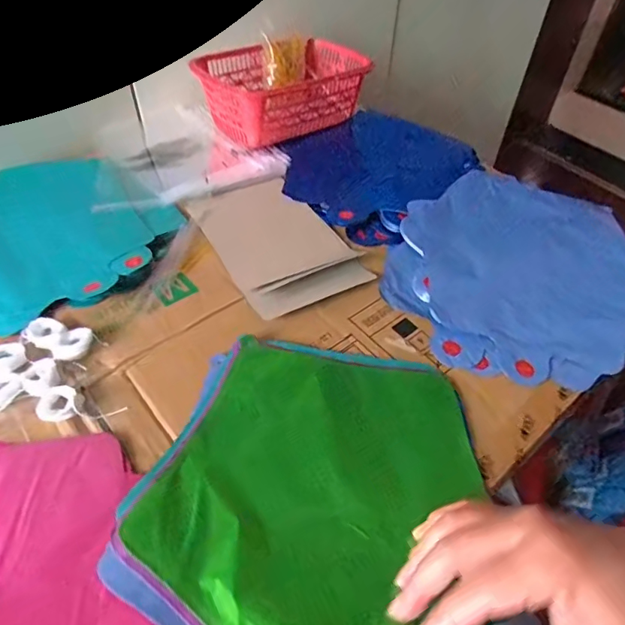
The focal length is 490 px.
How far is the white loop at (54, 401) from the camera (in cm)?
34.8
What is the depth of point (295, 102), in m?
0.609
